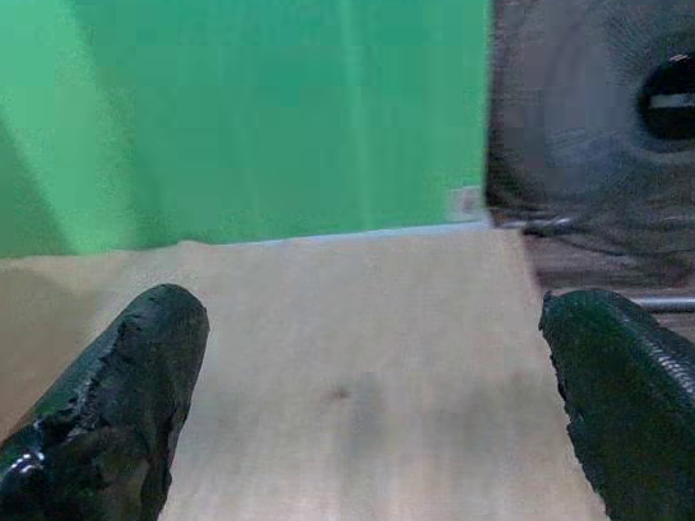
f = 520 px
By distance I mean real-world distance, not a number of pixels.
What is the direct line distance between pixel 133,103 and pixel 481,8? approximately 228 millimeters
Which is nearer in depth, pixel 116,400 or pixel 550,335? pixel 116,400
Need depth of pixel 411,18 from the camera. approximately 303 millimeters
If you stretched a string from pixel 116,400 straight to pixel 411,18, how long would it be? approximately 294 millimeters
Give the depth of pixel 481,8 relative to the camera. approximately 298 millimeters
Depth ordering question: pixel 133,103 in front of pixel 364,353 relative to the camera? (yes/no) no
Distance from pixel 364,353 to pixel 406,51? approximately 182 millimeters
What is the depth value of pixel 406,51? approximately 314 millimeters
